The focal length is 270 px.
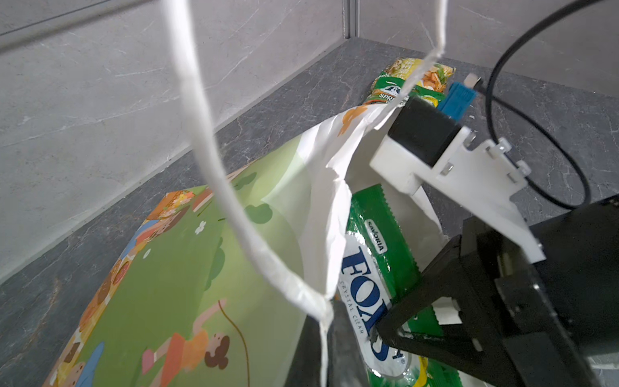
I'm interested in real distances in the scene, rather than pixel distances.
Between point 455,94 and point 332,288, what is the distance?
0.370 feet

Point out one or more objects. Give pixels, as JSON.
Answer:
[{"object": "cord handle", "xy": [201, 127]}]

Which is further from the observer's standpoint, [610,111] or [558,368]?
[610,111]

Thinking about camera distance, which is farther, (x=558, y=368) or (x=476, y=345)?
(x=476, y=345)

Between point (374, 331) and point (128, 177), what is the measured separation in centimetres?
46.5

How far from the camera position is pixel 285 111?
54.0 cm

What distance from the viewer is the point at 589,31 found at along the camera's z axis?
0.45 meters

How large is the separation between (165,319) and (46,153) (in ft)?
1.25

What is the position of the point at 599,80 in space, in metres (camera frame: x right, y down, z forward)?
(0.585, -0.212, 0.488)

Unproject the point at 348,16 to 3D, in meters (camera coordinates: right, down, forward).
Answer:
(0.110, -0.466, 0.718)

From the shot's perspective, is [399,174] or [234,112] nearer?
[399,174]

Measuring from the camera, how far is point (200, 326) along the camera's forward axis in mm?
135

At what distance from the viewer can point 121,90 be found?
41.4cm

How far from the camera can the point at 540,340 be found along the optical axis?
0.10 m

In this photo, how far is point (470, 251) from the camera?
0.437ft

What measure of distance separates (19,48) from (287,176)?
38.9cm

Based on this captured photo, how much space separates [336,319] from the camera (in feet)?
0.28

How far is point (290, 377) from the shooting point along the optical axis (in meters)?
0.07
